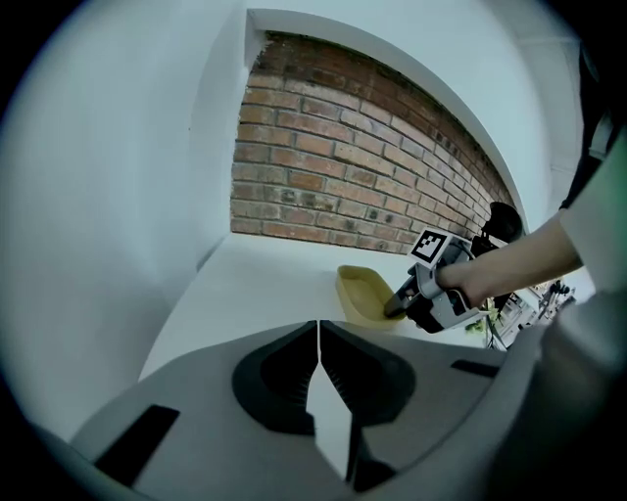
**How much distance separates the camera from the spot at pixel (352, 340) in mm? Leave out the unit.**
74

**How much extra distance from the camera does the spot at pixel (227, 133) have compared with the spot at pixel (360, 338) in mm? Leave out the unit.**
227

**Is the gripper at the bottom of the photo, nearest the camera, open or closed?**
It looks closed

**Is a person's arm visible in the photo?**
Yes, on the right

**Which has the lower depth value, the yellow oblong container at pixel (364, 295) or the spot at pixel (329, 233)?**
yellow oblong container at pixel (364, 295)

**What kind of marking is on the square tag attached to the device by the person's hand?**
A black-and-white blocky marker pattern

